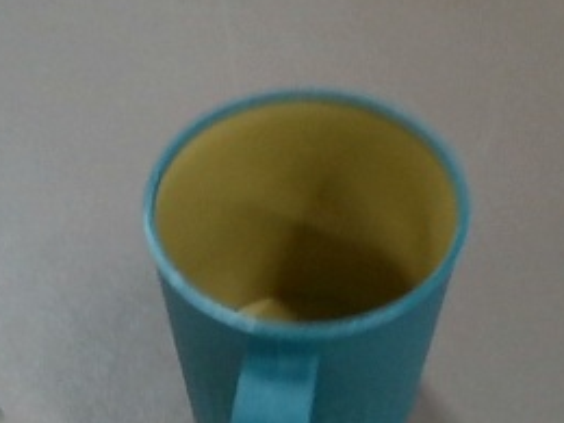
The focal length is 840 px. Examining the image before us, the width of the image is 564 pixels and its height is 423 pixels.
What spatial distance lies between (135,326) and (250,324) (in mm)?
124

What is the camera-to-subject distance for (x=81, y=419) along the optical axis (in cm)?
28.0

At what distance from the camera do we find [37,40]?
1.376 ft

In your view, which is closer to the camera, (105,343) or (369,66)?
(105,343)

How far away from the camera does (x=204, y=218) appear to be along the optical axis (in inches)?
9.90

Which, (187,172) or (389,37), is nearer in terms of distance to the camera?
(187,172)

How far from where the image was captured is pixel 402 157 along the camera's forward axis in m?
0.240

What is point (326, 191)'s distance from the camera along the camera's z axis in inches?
10.27

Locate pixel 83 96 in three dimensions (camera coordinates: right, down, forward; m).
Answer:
(-0.092, -0.053, 0.391)

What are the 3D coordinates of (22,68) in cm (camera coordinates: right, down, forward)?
(-12.5, -6.9, 40.5)

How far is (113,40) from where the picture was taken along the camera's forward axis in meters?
0.419

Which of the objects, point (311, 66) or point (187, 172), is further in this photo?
point (311, 66)

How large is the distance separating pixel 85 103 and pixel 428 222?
0.674ft

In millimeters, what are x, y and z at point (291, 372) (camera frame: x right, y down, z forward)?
(2, 37, 194)

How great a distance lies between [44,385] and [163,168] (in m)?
0.109

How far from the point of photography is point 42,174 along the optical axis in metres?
0.357

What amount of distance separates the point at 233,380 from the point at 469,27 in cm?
27.0

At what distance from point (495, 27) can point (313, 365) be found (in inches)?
10.99

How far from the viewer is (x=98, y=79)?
0.400 metres

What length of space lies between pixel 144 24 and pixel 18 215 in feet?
0.439

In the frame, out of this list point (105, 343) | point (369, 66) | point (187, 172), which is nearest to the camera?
point (187, 172)

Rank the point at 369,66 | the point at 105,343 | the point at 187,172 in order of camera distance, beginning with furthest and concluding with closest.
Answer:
the point at 369,66 → the point at 105,343 → the point at 187,172

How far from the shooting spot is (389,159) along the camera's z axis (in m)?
0.244
